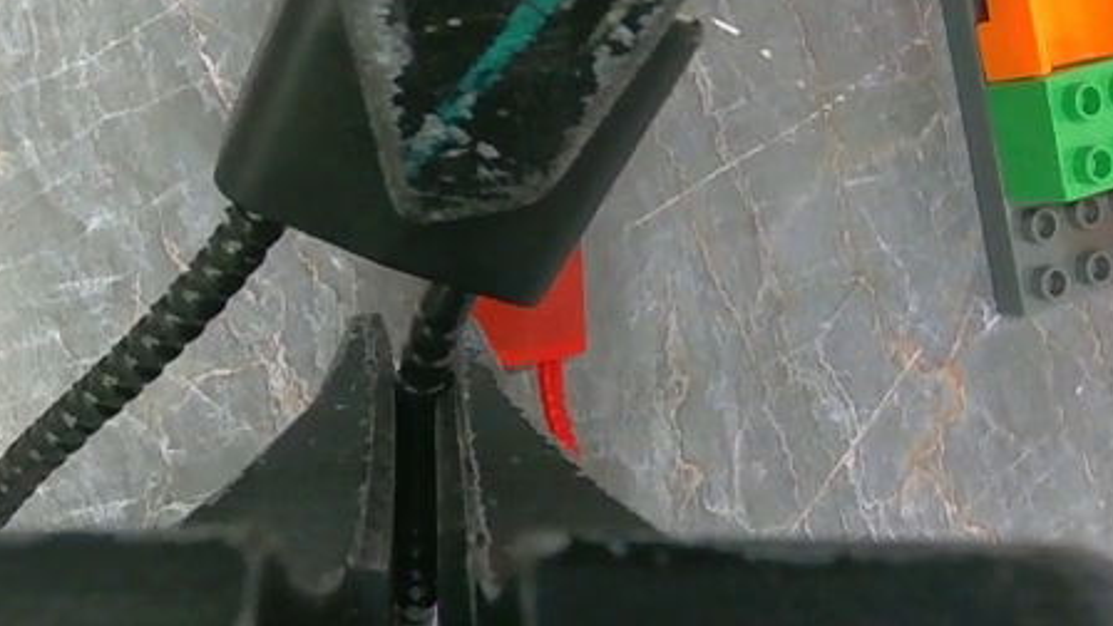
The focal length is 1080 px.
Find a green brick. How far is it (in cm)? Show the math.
Pixel: (1076, 142)
Opposite edges: (1063, 71), (1089, 195)
Span in pixels = sqrt((1089 - 1063)^2 + (195 - 71)^2) = 127 px
Physical span: about 3.1 cm
Depth = focal length * physical span / span in pixels = 1080 * 3.1 / 127 = 26.4 cm
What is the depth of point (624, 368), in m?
0.26
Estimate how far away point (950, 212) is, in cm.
28.8
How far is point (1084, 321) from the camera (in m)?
0.30
